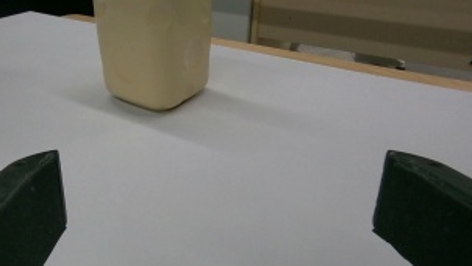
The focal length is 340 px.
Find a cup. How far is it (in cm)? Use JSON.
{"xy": [152, 33], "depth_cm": 25.9}
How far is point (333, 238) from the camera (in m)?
0.183
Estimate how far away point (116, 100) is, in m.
0.326
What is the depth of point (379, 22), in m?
1.267
